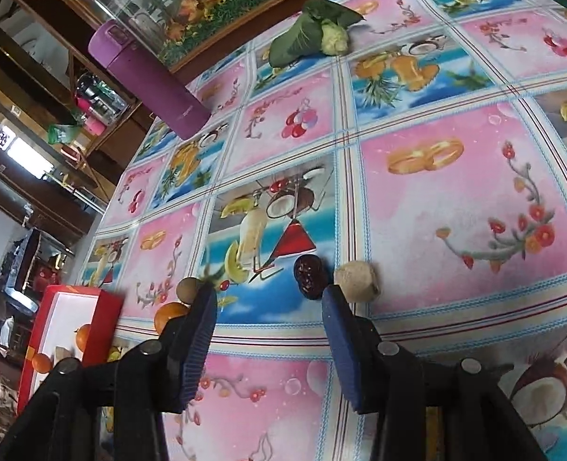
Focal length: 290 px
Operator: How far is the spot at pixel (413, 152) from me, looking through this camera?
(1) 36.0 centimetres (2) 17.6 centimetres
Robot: 2
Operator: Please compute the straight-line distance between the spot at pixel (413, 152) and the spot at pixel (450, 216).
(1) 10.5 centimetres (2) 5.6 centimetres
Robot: 2
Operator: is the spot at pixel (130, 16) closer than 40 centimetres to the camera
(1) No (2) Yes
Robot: 1
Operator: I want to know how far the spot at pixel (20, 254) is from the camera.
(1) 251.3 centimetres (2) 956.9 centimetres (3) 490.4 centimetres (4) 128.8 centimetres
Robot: 1
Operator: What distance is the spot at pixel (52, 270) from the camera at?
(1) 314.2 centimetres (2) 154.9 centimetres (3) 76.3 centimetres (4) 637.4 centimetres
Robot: 1
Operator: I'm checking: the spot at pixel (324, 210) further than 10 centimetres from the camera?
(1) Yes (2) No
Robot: 1
